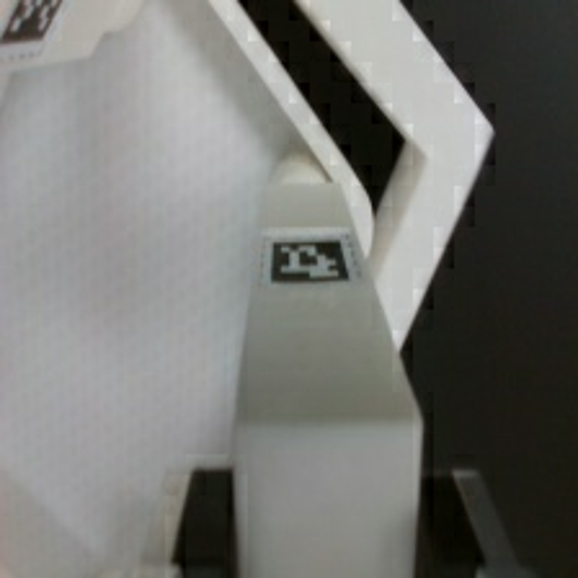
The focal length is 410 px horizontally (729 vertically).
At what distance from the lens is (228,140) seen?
19.4 centimetres

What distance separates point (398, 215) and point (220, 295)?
9.0 cm

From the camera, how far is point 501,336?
21.7cm

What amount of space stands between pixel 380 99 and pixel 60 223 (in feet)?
0.504

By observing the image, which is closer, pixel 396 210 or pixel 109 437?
pixel 396 210

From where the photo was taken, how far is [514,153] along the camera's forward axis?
199mm

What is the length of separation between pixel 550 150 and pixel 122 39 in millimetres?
205

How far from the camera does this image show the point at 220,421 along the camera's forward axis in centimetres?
22.0

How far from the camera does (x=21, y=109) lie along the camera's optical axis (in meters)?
0.187

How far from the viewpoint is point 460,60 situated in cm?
19.0

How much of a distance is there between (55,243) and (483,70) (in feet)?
0.689

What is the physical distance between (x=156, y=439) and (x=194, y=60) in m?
0.114

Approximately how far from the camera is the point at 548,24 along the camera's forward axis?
189mm

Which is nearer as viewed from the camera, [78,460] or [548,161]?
[548,161]

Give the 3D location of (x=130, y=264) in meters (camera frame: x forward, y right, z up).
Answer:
(0.203, -0.081, 0.006)

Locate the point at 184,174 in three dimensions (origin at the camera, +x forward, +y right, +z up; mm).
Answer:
(196, -52, 30)

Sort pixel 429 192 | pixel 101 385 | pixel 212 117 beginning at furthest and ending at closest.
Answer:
pixel 101 385 > pixel 212 117 > pixel 429 192

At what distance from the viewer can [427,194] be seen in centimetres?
17.1

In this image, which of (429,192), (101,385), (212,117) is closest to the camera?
(429,192)

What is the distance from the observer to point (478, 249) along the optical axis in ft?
0.681

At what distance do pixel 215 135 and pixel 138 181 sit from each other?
1.56 inches

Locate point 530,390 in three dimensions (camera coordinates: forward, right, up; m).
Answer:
(0.225, 0.130, -0.033)
